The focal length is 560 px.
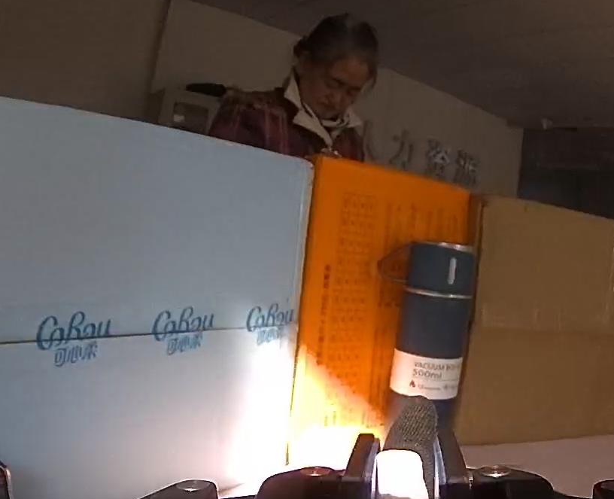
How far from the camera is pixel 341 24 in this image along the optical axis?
118.8 cm

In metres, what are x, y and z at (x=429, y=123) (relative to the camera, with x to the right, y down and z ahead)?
(1.113, -1.202, 5.117)

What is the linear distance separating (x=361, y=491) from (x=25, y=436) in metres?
0.275

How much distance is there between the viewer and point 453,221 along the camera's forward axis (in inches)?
22.24

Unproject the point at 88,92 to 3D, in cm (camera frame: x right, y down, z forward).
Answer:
(-151.7, -108.1, 355.0)

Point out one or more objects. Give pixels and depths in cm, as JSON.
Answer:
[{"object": "light blue box", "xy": [56, 333], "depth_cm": 31.1}, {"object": "person", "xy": [326, 91], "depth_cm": 121.5}, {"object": "orange box", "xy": [363, 303], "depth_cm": 51.0}, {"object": "brown carton", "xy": [582, 333], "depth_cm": 58.9}, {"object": "dark vacuum bottle", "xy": [430, 333], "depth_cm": 47.9}]

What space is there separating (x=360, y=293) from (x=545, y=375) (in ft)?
0.824

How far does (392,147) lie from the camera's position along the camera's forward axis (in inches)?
194.09

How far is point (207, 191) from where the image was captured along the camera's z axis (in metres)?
0.392

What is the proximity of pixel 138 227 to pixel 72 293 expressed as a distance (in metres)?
0.061

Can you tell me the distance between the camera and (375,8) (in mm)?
3662

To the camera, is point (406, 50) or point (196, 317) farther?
point (406, 50)

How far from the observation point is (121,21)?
11.862 ft

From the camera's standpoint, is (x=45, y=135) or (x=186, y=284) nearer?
(x=45, y=135)

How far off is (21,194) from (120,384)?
13.6 cm

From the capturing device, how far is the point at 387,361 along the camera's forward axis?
52.9 centimetres

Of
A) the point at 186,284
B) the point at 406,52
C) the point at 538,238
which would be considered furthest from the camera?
the point at 406,52

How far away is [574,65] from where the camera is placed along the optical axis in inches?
155.13
